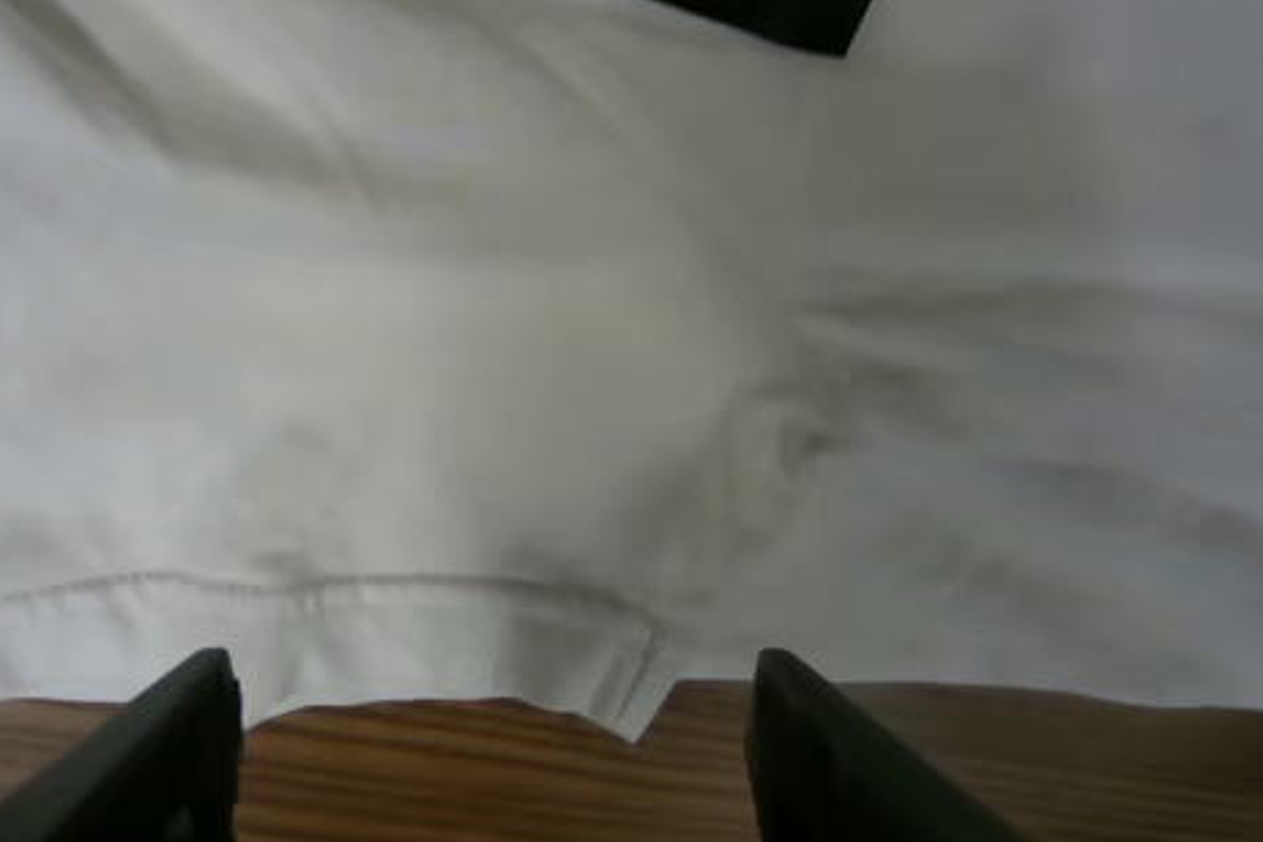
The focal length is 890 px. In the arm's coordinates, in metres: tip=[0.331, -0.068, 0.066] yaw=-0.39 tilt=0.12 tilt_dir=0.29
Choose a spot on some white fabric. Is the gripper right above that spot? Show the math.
White fabric: at (485, 337)
Spot straight below the gripper: (459, 405)
Gap right in the image ~ 0.004 m
Gap up in the image ~ 0.014 m
Image right, in the arm's axes = (cos(yaw), sin(yaw)) = (cos(-0.39), sin(-0.39)) = (0.925, -0.380)
Image up, in the arm's axes = (-sin(yaw), cos(yaw)) = (0.380, 0.925)
Move = gap right * image right + gap up * image up = 0.004 * (0.925, -0.380) + 0.014 * (0.380, 0.925) = (0.009, 0.011) m
New position = tip + move = (0.331, -0.068) + (0.009, 0.011) = (0.340, -0.057) m
Length of the move = sqrt(0.009**2 + 0.011**2) = 0.014 m
Lined up (within 0.02 m)? 0.014 < 0.02, so yes
